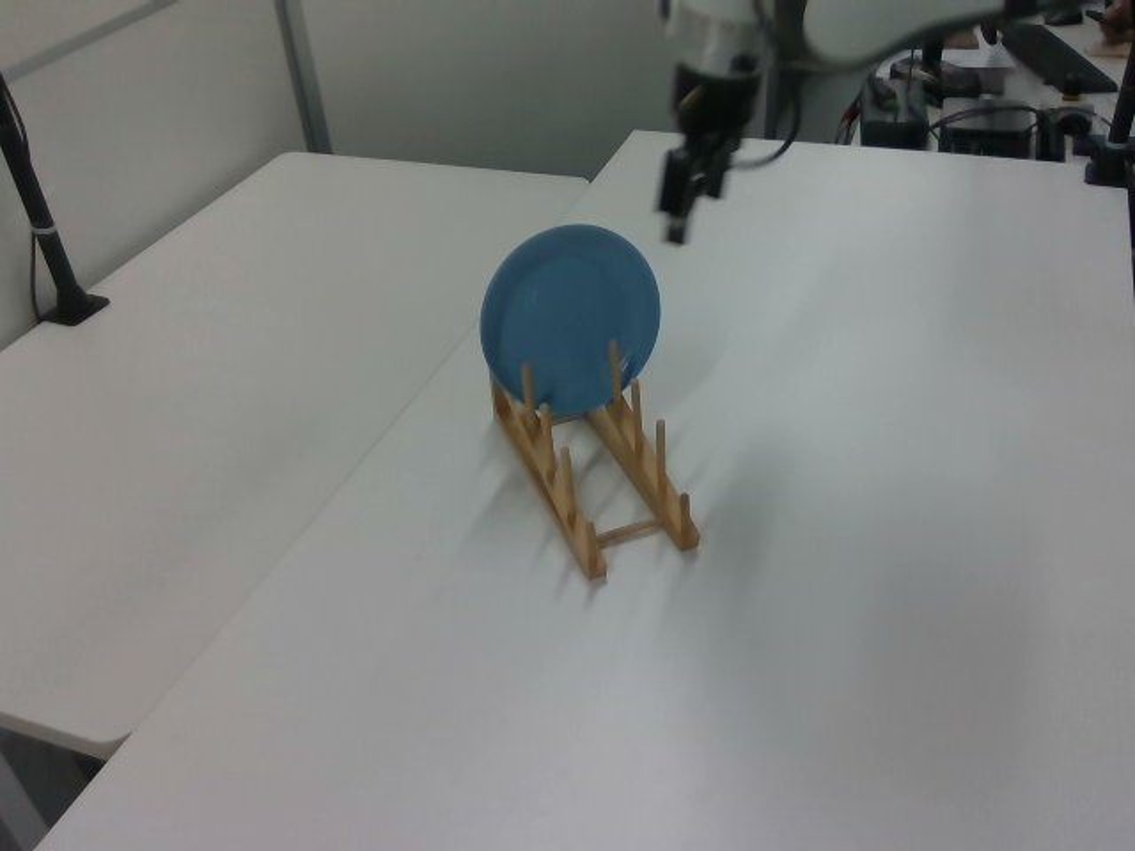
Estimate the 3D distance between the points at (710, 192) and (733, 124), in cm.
14.0
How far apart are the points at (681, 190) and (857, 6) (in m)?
0.24
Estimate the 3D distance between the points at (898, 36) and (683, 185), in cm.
23.5
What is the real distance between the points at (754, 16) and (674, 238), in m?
0.21
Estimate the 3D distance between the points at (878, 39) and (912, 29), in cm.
2.4
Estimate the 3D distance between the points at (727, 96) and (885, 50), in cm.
17.0
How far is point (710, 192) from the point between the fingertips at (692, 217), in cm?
4.4
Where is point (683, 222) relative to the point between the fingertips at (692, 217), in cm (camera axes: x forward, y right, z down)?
-5.3, -1.4, 1.5
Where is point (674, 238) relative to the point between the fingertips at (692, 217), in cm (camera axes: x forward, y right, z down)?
-4.5, -2.2, 2.9
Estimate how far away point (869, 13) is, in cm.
75.4
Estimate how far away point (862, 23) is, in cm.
75.9
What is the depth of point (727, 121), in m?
0.94
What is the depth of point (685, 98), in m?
0.94
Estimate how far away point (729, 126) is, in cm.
94.3
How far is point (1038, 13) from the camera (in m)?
0.76
